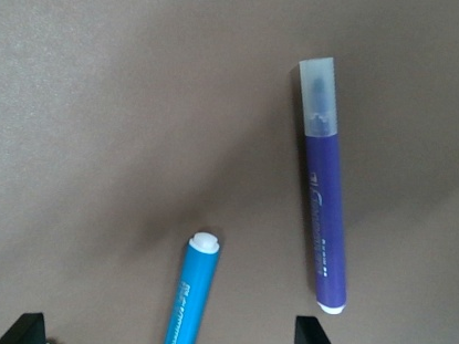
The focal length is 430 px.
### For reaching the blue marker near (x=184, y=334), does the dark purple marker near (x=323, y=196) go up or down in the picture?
down

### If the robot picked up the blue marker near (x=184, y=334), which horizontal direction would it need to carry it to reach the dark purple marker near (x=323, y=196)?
right

